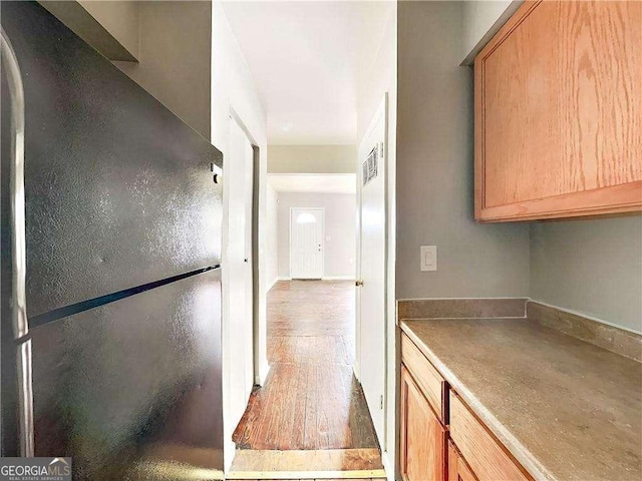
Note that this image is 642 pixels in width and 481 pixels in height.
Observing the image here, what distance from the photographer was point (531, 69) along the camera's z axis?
3.64ft

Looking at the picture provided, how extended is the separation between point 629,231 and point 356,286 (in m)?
1.98

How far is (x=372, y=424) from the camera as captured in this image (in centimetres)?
213

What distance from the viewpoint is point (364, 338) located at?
98.7 inches

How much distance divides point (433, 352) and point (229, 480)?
1.34 metres

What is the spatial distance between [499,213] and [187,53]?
1.58 m

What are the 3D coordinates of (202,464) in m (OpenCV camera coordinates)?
(-0.30, 0.56, 0.81)

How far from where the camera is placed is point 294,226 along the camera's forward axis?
31.2ft

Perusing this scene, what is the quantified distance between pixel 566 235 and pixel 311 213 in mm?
8325

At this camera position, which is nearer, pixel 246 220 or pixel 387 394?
pixel 387 394

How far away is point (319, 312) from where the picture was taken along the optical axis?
17.8ft

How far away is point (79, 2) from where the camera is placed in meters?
1.21

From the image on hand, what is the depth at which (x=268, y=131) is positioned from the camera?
4031mm

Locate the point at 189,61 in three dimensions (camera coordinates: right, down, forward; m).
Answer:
(-0.63, -0.86, 1.55)

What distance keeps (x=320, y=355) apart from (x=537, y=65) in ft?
9.94

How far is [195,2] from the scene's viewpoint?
1557 mm

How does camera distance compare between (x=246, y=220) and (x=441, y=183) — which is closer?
(x=441, y=183)

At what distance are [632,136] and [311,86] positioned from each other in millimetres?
2421

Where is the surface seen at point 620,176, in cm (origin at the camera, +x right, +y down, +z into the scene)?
(72, -15, 78)

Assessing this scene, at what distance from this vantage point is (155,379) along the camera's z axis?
0.60 m

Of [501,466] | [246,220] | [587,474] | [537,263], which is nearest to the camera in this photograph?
[587,474]

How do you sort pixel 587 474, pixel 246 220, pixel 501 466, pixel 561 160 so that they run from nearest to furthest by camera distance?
pixel 587 474 < pixel 501 466 < pixel 561 160 < pixel 246 220

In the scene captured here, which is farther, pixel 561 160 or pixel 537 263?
pixel 537 263
